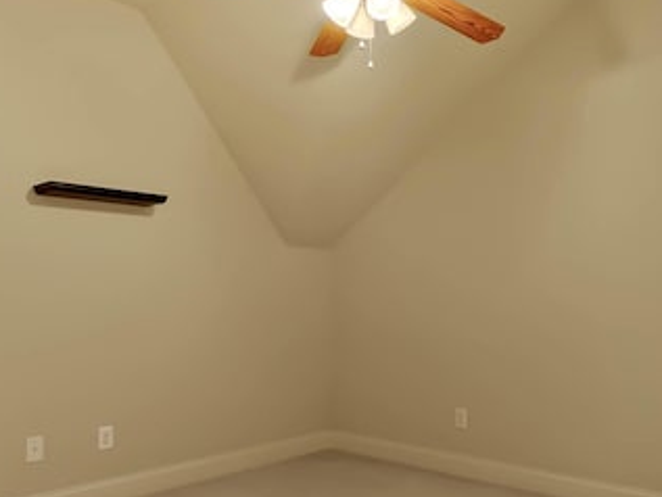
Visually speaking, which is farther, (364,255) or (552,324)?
(364,255)

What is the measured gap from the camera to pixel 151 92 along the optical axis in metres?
3.99

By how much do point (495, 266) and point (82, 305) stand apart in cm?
226

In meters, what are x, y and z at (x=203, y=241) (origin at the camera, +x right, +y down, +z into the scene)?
(-0.74, -0.04, 4.25)

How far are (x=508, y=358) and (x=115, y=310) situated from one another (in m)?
2.19

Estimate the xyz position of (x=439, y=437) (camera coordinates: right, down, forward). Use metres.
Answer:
(0.69, 1.18, 4.24)

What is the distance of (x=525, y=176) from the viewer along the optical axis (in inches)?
152

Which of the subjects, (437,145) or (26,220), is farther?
(437,145)

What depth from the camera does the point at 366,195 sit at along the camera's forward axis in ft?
15.0

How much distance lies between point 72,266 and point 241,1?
5.14 ft

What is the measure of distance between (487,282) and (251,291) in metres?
1.50

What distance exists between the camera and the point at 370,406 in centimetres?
468

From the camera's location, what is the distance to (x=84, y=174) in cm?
373

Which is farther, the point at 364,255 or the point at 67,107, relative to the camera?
the point at 364,255

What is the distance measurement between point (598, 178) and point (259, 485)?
254cm

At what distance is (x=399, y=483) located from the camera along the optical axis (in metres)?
3.97

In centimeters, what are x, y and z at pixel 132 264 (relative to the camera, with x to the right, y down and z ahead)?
(-106, 9, 392)

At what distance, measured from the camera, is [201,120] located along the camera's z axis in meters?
4.22

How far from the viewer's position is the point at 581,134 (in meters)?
3.61

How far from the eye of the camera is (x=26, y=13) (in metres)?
3.53

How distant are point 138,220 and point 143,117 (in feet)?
1.83
